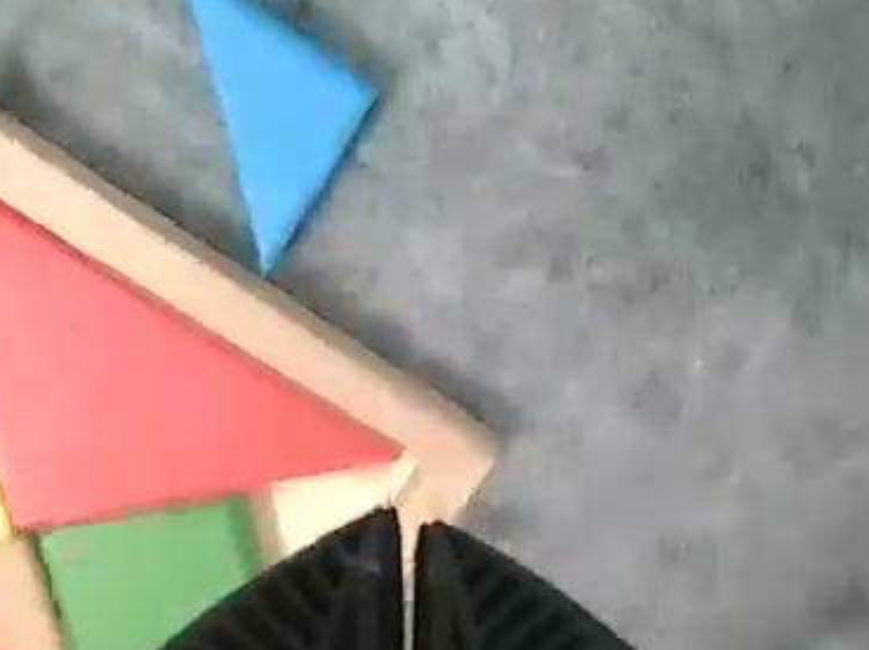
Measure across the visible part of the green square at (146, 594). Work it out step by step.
Real size ≈ 3.7 cm
Opposite edges: (65, 618), (257, 563)
Apparent size = √((257 - 65)² + (618 - 563)²) = 200 px
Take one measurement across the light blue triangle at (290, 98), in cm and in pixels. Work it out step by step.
Real size ≈ 2.3 cm
Opposite edges: (224, 117), (362, 79)
Apparent size = √((362 - 224)² + (117 - 79)²) = 143 px
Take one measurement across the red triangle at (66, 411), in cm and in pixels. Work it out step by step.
Real size ≈ 4.7 cm
Opposite edges: (8, 506), (142, 290)
Apparent size = √((142 - 8)² + (506 - 290)²) = 254 px
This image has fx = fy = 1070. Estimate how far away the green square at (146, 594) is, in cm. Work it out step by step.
Depth = focal length · real size / apparent size = 1070 · 3.7 / 200 = 19.8 cm
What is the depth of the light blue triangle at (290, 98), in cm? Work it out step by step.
Depth = focal length · real size / apparent size = 1070 · 2.3 / 143 = 17.2 cm
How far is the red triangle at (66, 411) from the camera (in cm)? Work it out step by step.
Depth = focal length · real size / apparent size = 1070 · 4.7 / 254 = 19.8 cm
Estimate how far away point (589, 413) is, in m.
0.195
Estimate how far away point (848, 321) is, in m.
0.189
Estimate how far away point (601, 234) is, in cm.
18.5
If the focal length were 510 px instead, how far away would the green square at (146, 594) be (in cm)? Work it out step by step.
Depth = focal length · real size / apparent size = 510 · 3.7 / 200 = 9.4 cm
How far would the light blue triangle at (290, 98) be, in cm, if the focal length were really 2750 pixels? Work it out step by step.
Depth = focal length · real size / apparent size = 2750 · 2.3 / 143 = 44.2 cm
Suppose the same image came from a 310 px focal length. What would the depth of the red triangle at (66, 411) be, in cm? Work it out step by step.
Depth = focal length · real size / apparent size = 310 · 4.7 / 254 = 5.7 cm
